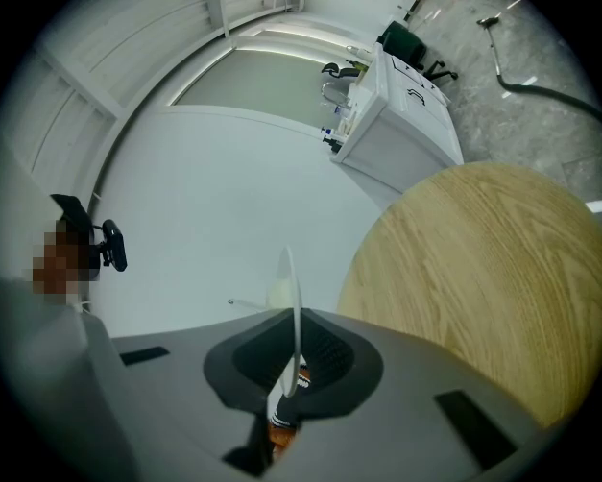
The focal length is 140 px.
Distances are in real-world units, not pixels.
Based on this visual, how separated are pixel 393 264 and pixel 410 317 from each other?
119mm

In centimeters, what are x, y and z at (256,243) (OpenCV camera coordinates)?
(-22.8, 1.3, 73.1)

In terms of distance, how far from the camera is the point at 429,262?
0.196 meters

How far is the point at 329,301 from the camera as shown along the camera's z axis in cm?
77.1

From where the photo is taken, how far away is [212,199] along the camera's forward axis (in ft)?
2.310

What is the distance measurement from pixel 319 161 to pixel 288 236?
0.487m

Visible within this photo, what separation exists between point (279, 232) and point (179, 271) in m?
0.614

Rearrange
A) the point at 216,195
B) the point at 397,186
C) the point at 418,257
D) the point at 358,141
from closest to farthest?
the point at 418,257
the point at 358,141
the point at 216,195
the point at 397,186

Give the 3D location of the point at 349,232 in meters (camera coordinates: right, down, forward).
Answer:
(0.276, -0.046, 0.804)

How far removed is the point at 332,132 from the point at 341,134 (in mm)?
51

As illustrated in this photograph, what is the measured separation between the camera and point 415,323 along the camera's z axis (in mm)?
183

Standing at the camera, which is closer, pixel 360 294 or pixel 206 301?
pixel 360 294

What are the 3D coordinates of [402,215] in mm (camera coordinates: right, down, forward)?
(233, -57, 288)

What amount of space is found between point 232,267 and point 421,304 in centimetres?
75.9

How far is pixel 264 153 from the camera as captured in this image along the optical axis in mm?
753

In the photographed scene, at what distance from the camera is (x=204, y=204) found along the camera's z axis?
0.696 meters

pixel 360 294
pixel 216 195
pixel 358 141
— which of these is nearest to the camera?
pixel 360 294

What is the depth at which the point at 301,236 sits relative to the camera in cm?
76.4

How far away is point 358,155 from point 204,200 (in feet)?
2.926

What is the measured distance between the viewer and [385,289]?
0.936 ft

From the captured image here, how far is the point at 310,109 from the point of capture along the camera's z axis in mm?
893

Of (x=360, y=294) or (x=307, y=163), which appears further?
(x=307, y=163)
